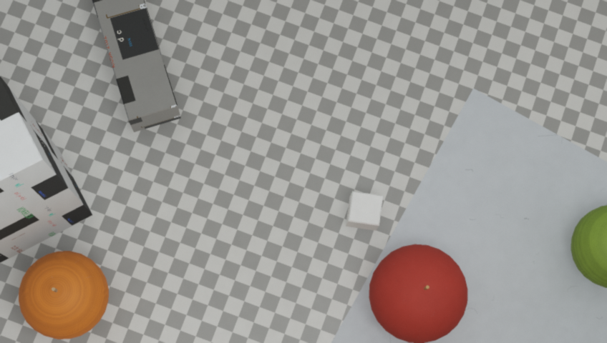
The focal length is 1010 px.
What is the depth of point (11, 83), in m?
0.854
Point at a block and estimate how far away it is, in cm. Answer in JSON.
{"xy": [364, 211], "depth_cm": 81.7}
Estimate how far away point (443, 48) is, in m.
0.877
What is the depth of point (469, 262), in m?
0.836
